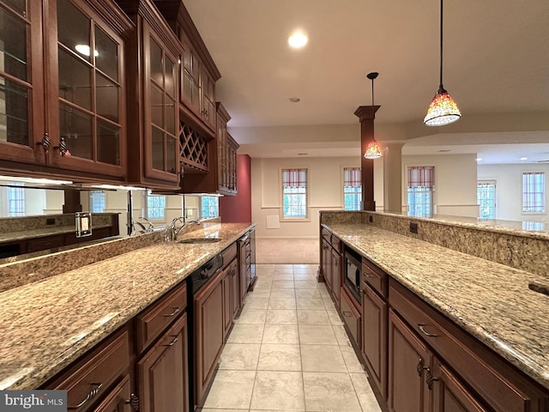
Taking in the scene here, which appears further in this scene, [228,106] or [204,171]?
[228,106]

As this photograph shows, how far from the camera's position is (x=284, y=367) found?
5.93 feet

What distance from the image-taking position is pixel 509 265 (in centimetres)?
120

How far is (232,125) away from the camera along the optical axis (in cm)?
465

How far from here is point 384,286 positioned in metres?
1.31

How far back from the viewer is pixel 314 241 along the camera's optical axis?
7531mm

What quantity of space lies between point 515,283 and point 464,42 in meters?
2.36

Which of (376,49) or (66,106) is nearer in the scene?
(66,106)

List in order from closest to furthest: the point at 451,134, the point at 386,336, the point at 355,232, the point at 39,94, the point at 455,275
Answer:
the point at 39,94, the point at 455,275, the point at 386,336, the point at 355,232, the point at 451,134

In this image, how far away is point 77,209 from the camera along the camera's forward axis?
1.35 m

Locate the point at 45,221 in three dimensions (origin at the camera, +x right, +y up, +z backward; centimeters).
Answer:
(-113, -8, -121)

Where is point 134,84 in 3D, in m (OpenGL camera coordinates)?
(-0.77, 0.67, -1.35)

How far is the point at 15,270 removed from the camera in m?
0.99

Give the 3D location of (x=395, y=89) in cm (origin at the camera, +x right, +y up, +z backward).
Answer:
(159, 153, -322)

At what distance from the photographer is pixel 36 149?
86cm

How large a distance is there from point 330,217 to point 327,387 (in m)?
2.50

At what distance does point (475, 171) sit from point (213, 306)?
8962 mm

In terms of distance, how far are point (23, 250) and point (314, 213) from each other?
23.7ft

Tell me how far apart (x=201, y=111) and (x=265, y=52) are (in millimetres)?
857

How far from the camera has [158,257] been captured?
1.54 m

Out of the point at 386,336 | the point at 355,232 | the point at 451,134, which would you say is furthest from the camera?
the point at 451,134

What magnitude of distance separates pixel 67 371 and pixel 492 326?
3.57ft
